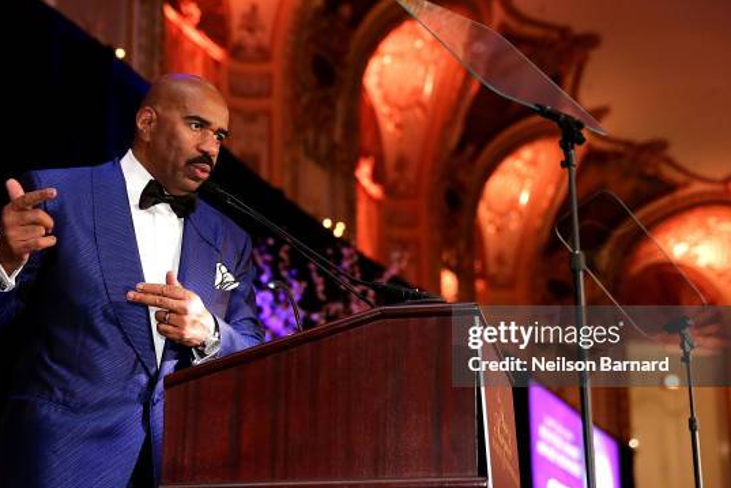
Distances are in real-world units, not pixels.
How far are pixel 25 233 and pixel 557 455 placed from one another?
1021cm

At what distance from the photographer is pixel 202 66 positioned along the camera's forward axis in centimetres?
1634

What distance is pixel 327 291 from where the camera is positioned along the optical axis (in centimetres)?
1395

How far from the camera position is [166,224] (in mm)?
5151

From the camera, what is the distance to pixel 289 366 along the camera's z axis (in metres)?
3.96

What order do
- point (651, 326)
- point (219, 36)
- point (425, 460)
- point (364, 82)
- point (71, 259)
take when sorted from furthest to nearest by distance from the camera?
point (364, 82) > point (219, 36) > point (651, 326) > point (71, 259) > point (425, 460)

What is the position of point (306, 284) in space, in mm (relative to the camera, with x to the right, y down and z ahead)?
(-344, 236, 13470)

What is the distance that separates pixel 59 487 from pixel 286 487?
70 cm

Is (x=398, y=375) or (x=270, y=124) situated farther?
(x=270, y=124)

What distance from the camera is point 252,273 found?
18.2ft

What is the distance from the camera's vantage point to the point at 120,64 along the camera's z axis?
28.4 feet

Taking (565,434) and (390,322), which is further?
(565,434)

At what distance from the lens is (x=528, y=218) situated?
2935 centimetres

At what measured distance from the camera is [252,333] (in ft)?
17.2

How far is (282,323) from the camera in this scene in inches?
493

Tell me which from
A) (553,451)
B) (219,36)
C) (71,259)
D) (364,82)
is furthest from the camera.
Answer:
(364,82)

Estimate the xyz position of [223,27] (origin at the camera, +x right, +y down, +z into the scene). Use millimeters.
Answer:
(-1047, -1596, 16965)

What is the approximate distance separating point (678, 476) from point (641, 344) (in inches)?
1136

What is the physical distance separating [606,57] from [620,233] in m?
6.84

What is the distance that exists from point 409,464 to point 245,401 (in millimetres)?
344

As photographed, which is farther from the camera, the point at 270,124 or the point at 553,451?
the point at 270,124

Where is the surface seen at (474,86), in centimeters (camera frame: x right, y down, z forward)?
(113, -163, 2372)

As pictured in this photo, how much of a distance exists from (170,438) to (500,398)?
0.68 meters
